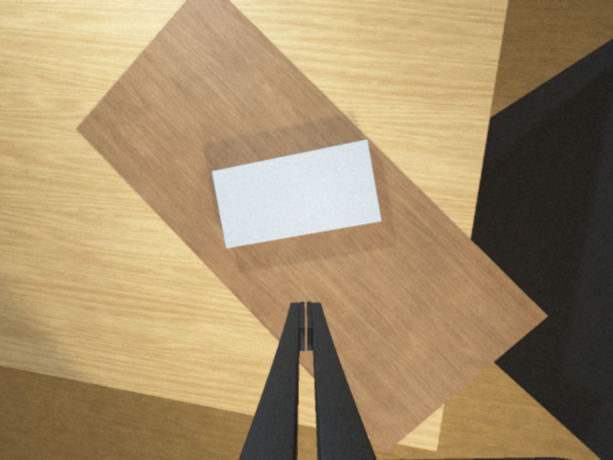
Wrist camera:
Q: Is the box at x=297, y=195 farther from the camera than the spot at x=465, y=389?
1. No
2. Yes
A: 1.
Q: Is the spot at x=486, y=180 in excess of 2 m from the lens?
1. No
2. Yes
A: 1.
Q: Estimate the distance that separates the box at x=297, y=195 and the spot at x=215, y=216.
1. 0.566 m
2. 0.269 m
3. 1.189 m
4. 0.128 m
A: 4.
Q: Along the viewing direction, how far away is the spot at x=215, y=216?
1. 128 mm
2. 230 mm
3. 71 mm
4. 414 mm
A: 4.
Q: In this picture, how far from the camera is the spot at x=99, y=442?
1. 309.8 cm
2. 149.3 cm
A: 2.
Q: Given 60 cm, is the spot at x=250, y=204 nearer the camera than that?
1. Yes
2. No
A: 1.
